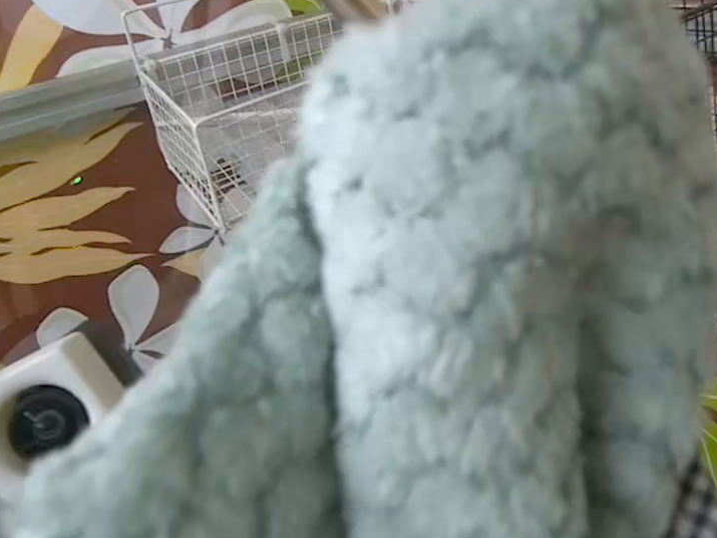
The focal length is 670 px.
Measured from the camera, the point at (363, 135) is 7 cm away.
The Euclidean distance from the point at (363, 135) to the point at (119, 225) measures 61 cm.
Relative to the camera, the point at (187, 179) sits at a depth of 63 cm.
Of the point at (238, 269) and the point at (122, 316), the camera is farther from the point at (122, 316).
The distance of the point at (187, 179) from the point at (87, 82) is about 11 cm.
